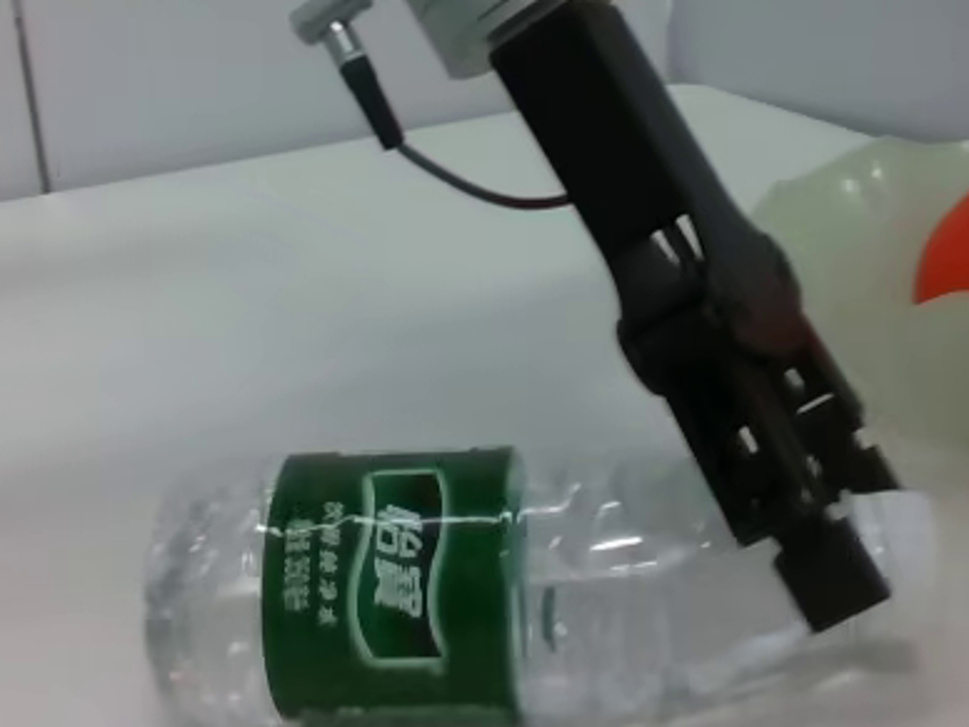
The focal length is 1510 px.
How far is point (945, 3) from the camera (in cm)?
79.2
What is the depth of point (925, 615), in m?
0.388
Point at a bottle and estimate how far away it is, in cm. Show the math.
Location: (485, 600)
Opposite edges: (148, 598), (932, 579)
Span in pixels = √((932 − 148)² + (598 − 579)²) = 784 px
True span ≈ 17.7 cm
Depth = focal length × true span ÷ span in pixels = 1510 × 17.7 ÷ 784 = 34.1 cm
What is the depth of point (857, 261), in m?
0.584
